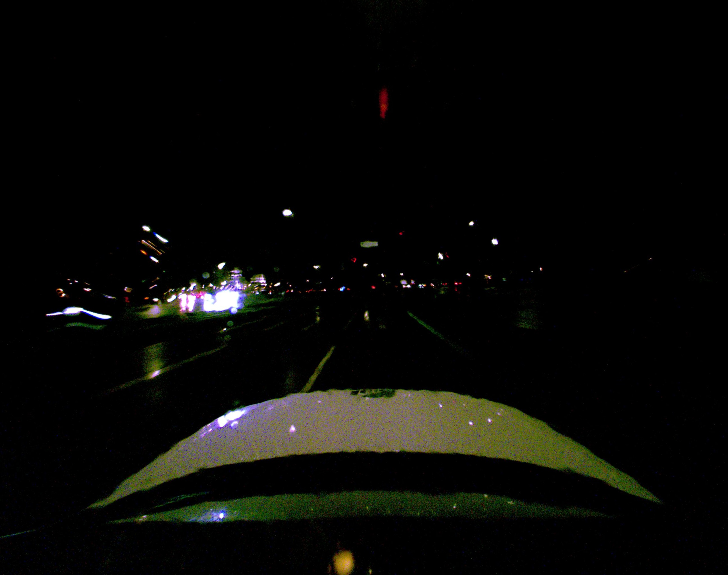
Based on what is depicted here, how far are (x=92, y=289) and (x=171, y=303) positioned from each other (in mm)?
25959

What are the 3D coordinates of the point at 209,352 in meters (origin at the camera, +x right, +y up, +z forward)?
(-3.94, -1.63, 6.74)

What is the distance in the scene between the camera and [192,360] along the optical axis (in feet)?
19.8

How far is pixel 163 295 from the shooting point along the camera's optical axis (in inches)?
1535

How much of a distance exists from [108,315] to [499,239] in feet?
127

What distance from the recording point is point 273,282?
23.3 m

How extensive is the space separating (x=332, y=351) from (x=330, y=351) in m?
0.06

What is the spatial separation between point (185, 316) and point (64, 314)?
405 inches

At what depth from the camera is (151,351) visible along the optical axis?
705 cm

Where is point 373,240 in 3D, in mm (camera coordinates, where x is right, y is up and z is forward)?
(441, 4329, 26236)

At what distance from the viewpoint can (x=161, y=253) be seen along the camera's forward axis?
26153 mm

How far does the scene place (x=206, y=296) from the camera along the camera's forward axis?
145 ft

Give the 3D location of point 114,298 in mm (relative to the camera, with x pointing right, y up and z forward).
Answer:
(-24057, -1143, 25751)

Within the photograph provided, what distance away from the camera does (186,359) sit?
6025 millimetres

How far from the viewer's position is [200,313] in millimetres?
17041

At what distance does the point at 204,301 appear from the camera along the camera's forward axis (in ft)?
144
